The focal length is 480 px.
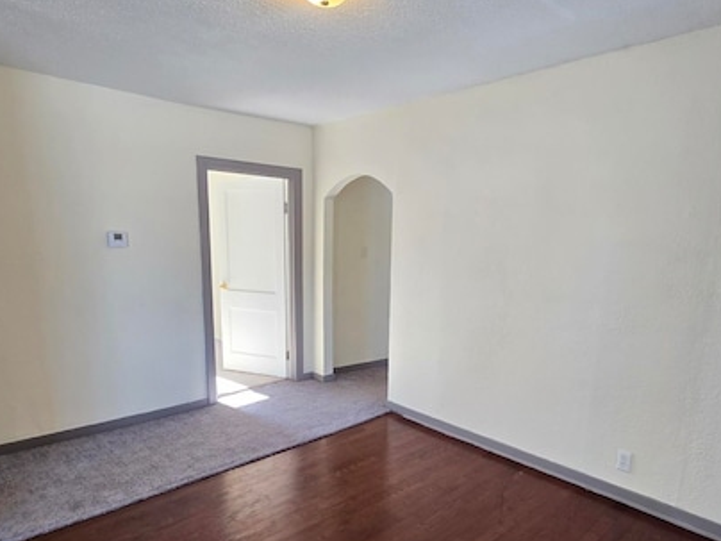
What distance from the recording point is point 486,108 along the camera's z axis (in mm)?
3209

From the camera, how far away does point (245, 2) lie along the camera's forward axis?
2.24 metres

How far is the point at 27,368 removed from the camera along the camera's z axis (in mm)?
3357

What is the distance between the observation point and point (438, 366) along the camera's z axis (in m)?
3.62

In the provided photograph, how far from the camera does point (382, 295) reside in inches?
219

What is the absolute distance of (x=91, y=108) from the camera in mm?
3569

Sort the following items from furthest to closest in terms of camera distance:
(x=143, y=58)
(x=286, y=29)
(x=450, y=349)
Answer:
(x=450, y=349) → (x=143, y=58) → (x=286, y=29)

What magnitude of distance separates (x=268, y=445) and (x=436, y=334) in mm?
1465

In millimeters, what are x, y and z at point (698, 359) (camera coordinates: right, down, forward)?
(1688, 444, 2218)

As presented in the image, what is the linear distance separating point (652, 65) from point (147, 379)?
12.8ft

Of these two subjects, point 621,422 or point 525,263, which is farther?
point 525,263

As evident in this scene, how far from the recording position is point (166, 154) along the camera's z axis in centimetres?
390

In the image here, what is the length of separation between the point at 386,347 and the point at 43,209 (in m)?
3.51

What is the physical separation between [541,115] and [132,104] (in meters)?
2.80

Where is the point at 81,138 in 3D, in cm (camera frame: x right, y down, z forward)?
(-183, -84, 354)

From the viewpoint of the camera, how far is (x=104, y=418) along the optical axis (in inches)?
144

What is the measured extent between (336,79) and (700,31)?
197 cm

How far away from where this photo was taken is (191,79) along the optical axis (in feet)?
10.9

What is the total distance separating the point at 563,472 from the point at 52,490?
3.02 meters

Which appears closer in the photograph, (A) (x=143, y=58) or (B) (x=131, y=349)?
(A) (x=143, y=58)

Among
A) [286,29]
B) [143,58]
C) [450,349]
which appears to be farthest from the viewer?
[450,349]

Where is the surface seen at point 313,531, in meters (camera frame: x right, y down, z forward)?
(-0.23, 1.33, 2.34)
